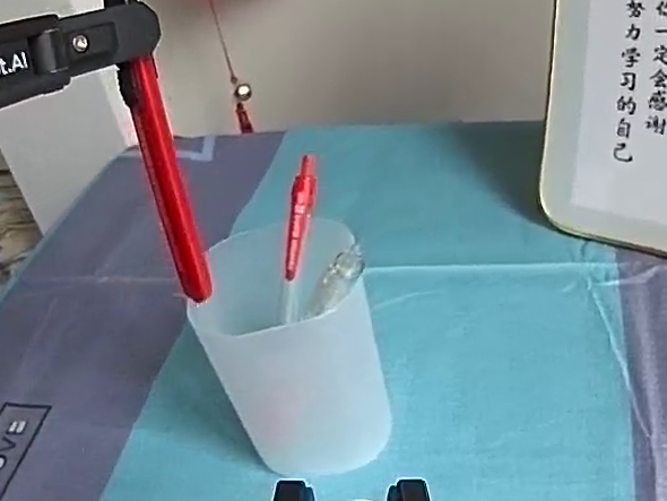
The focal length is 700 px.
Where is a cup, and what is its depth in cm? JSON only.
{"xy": [306, 387], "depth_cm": 27.4}
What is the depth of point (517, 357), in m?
0.345
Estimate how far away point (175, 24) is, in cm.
75.5
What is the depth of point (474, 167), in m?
0.477
